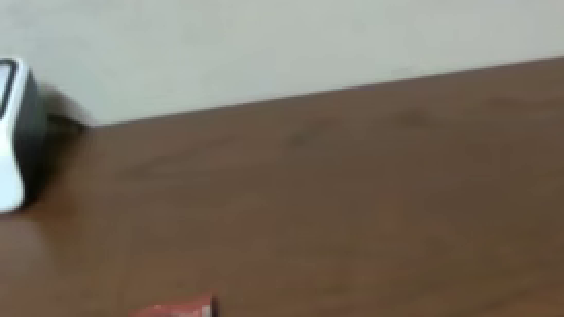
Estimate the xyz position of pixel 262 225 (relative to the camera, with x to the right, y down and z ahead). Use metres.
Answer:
(-0.013, 0.044, 0.432)

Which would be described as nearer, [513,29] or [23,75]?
[23,75]

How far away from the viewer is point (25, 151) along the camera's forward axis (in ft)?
1.661

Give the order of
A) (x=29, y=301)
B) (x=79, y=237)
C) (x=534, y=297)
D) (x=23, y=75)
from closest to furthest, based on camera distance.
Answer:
(x=534, y=297)
(x=29, y=301)
(x=79, y=237)
(x=23, y=75)

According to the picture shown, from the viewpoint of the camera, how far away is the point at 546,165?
0.441 m

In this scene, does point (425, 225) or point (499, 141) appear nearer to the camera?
point (425, 225)

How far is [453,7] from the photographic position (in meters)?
0.571

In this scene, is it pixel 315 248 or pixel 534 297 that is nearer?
pixel 534 297

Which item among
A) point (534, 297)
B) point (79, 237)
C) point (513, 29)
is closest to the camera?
point (534, 297)

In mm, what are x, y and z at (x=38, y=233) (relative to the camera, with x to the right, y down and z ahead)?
(-172, 53, 466)

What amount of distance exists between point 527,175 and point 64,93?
1.309ft

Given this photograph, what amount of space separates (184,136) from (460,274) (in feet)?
0.936

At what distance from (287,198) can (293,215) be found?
0.022 meters

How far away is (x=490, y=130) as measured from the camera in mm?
492

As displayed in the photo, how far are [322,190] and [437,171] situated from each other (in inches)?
3.10

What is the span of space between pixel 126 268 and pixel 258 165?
135 mm

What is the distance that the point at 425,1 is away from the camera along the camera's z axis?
0.568 metres

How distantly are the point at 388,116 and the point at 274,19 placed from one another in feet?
0.422

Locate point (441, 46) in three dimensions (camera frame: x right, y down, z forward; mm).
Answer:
(138, -96, 586)

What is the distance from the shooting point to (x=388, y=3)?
1.864 feet

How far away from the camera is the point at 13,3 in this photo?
0.564m

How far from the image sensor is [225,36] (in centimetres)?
58.0

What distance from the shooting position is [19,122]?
1.649ft
